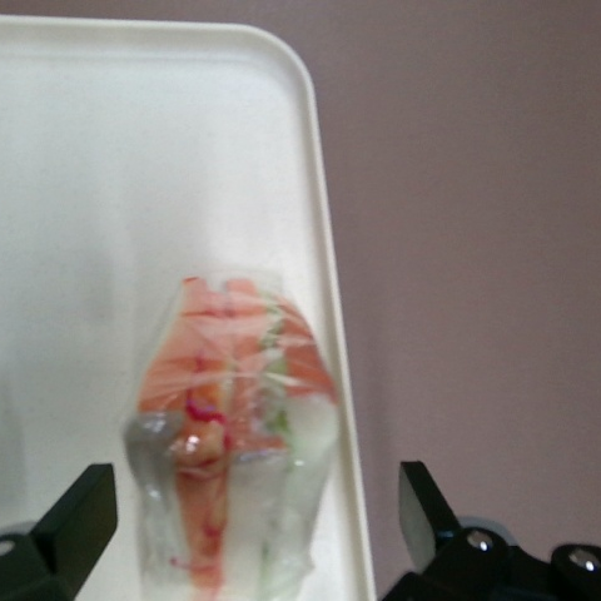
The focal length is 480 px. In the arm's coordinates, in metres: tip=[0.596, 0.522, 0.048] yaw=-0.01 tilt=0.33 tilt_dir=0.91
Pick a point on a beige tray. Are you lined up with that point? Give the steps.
Beige tray: at (36, 188)
Spot straight below the gripper: (262, 466)
Offset right in the image ≈ -0.088 m
Offset up in the image ≈ 0.107 m
Image right, in the arm's axes = (cos(yaw), sin(yaw)) = (cos(-0.01), sin(-0.01)) = (1.000, -0.010)
Image up, in the arm's axes = (-sin(yaw), cos(yaw)) = (0.010, 1.000)
Move = offset right · image right + offset up · image up = -0.088 · (1.000, -0.010) + 0.107 · (0.010, 1.000) = (-0.087, 0.108) m
Target = tip + move = (0.596, 0.522) + (-0.087, 0.108) = (0.509, 0.630) m
Distance to move = √((-0.087)² + 0.108²) = 0.139 m
Lined up (within 0.02 m)? 0.139 ≥ 0.02, so no
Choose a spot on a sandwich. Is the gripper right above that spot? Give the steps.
Sandwich: at (231, 438)
Spot straight below the gripper: (262, 466)
Offset right in the image ≈ -0.012 m
Offset up in the image ≈ 0.012 m
Image right, in the arm's axes = (cos(yaw), sin(yaw)) = (cos(-0.01), sin(-0.01)) = (1.000, -0.010)
Image up, in the arm's axes = (-sin(yaw), cos(yaw)) = (0.010, 1.000)
Move = offset right · image right + offset up · image up = -0.012 · (1.000, -0.010) + 0.012 · (0.010, 1.000) = (-0.012, 0.012) m
Target = tip + move = (0.596, 0.522) + (-0.012, 0.012) = (0.584, 0.534) m
Distance to move = √((-0.012)² + 0.012²) = 0.017 m
Lined up (within 0.02 m)? 0.017 < 0.02, so yes
